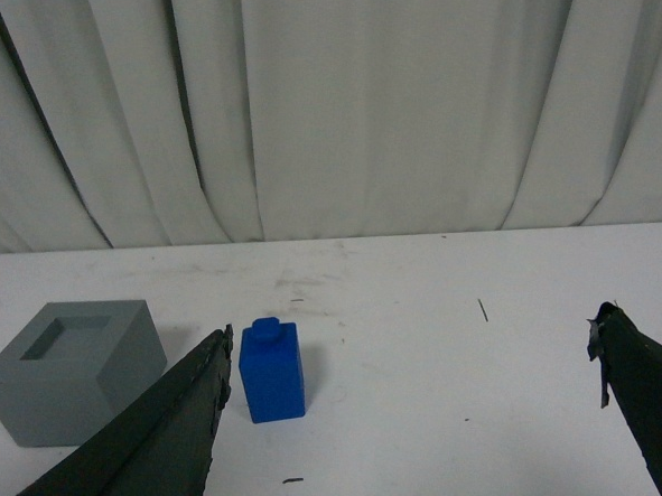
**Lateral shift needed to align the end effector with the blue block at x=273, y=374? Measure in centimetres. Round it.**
7 centimetres left, roughly.

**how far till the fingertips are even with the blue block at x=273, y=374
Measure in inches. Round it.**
Roughly 7 inches.

